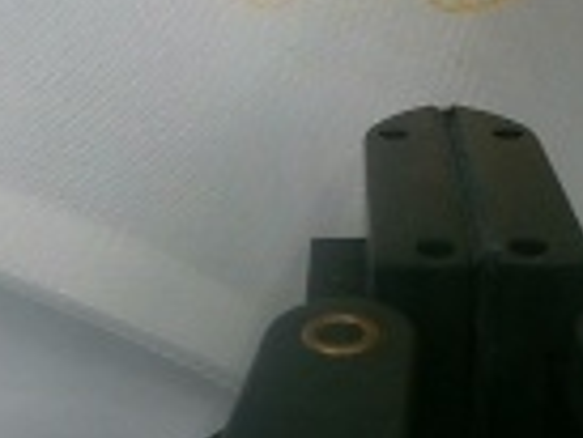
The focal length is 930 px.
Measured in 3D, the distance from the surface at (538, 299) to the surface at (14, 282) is 65 mm.
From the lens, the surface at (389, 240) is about 68 mm away.
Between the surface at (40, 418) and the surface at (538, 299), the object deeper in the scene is the surface at (40, 418).
